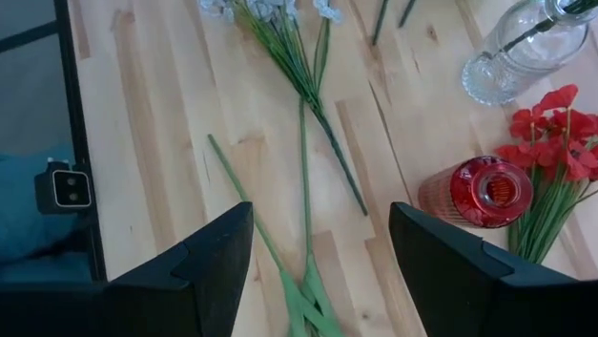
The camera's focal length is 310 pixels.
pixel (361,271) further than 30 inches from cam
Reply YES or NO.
NO.
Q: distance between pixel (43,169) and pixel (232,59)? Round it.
11 inches.
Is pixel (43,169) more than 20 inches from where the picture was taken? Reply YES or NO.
NO.
